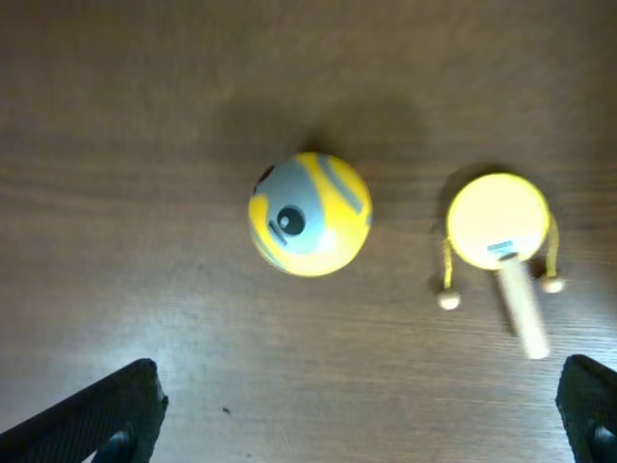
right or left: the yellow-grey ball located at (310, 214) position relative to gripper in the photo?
left
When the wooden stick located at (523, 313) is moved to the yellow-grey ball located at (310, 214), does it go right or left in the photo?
left
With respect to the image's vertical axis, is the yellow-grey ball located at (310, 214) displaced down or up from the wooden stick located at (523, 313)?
up
